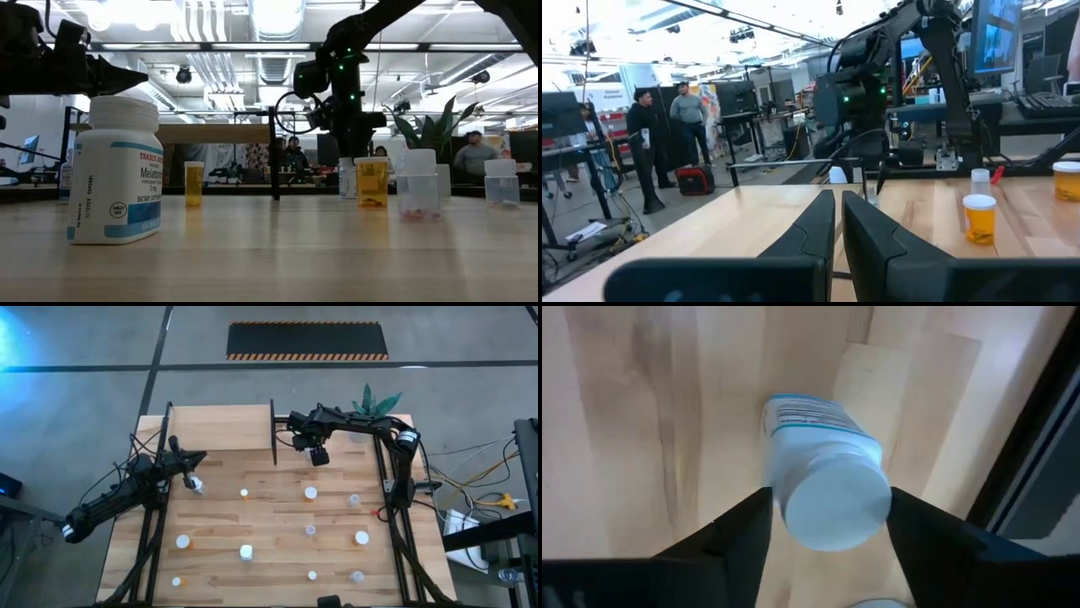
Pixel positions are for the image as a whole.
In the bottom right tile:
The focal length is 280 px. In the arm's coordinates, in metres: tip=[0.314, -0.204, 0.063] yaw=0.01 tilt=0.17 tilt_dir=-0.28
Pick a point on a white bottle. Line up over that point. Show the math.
White bottle: pixel (824, 477)
Where the gripper would land: (835, 502)
Offset right in the image ≈ -0.008 m
Offset up in the image ≈ 0.019 m
Image right, in the arm's axes = (cos(yaw), sin(yaw)) = (cos(0.01), sin(0.01)) = (1.000, 0.010)
Image up, in the arm's axes = (-sin(yaw), cos(yaw)) = (-0.010, 1.000)
Move = offset right * image right + offset up * image up = -0.008 * (1.000, 0.010) + 0.019 * (-0.010, 1.000) = (-0.008, 0.019) m
Goal = tip + move = (0.314, -0.204) + (-0.008, 0.019) = (0.306, -0.185) m
Length of the move = sqrt((-0.008)^2 + 0.019^2) = 0.021 m
Lined up before the move (within 0.02 m)? 0.021 >= 0.02, so no
